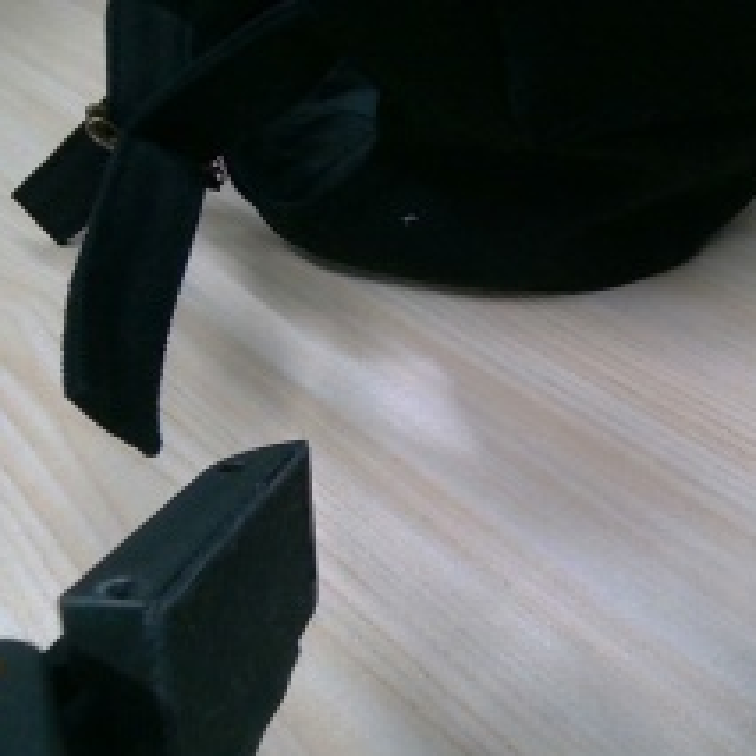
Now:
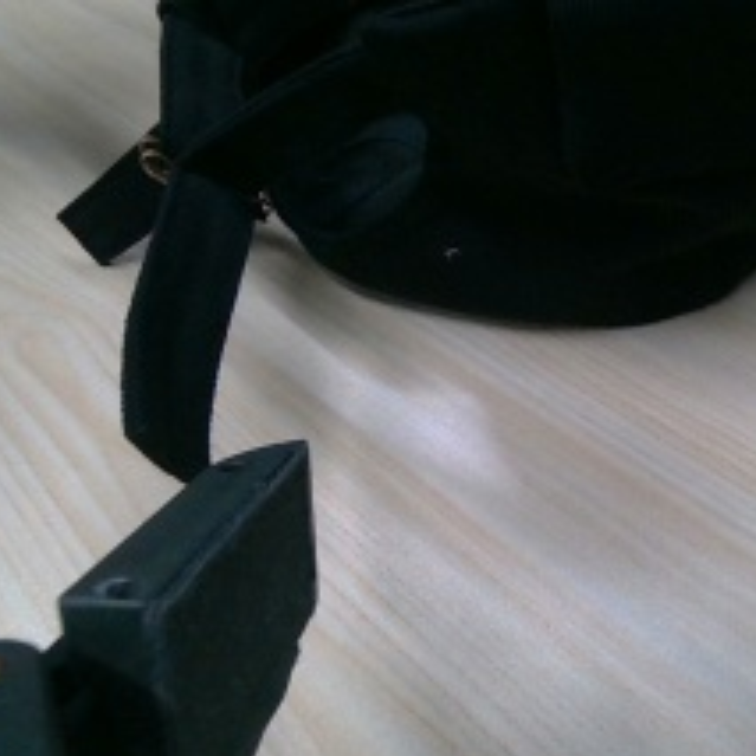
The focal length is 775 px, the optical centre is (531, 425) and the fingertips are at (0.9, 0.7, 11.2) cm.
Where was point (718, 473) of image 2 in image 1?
[680, 432]
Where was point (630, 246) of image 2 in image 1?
[586, 207]
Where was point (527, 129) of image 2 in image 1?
[473, 84]
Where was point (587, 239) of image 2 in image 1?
[544, 201]
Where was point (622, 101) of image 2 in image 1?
[565, 49]
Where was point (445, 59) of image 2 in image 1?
[386, 12]
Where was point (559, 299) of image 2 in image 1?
[518, 265]
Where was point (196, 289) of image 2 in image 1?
[144, 255]
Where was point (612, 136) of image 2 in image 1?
[557, 87]
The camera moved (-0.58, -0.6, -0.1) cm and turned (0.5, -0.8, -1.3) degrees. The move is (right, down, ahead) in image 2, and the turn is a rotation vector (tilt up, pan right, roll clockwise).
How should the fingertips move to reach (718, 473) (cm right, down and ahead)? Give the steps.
Same point in image 1: (680, 432)
Lens distortion: small
With the camera's turn undone = (680, 432) rotated by (-0.5, 0.8, 1.3) degrees = (691, 442)
Parallax in y = 442 - 473 = -31 px
Pixels from centre = 442 - 425 = 17 px
Depth = (focal length · move down - pixels from centre · move ahead) / parallax = (775 · (-0.6) - 17 · (-0.1)) / (-31) = (-465 - (-1.7)) / (-31) = -463.3 / (-31) = 14.9 cm
Right of the camera = (x - centre x) · depth / focal length = (718 - 531) · 14.9 / 775 = 3.6 cm
Down from the camera = (y - centre y) · depth / focal length = (473 - 425) · 14.9 / 775 = 0.9 cm
Offset = (right, down, depth) - fingertips = (3.6, 0.9, 14.9) - (0.9, 0.7, 11.2) = (2.7, 0.2, 3.7) cm
Between the fingers? no
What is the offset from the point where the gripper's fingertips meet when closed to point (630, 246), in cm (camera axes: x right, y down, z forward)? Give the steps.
Same point in image 1: (586, 207)
Lens distortion: small
With the camera's turn undone = (586, 207) rotated by (-0.5, 0.8, 1.3) degrees = (602, 215)
Parallax in y = 215 - 246 = -31 px
Pixels from centre = 215 - 425 = -210 px
Depth = (focal length · move down - pixels from centre · move ahead) / parallax = (775 · (-0.6) - (-210) · (-0.1)) / (-31) = (-465 - 21) / (-31) = -486 / (-31) = 15.7 cm
Right of the camera = (x - centre x) · depth / focal length = (630 - 531) · 15.7 / 775 = 2.0 cm
Down from the camera = (y - centre y) · depth / focal length = (246 - 425) · 15.7 / 775 = -3.6 cm
Offset = (right, down, depth) - fingertips = (2.0, -3.6, 15.7) - (0.9, 0.7, 11.2) = (1.1, -4.3, 4.5) cm
Between the fingers? no
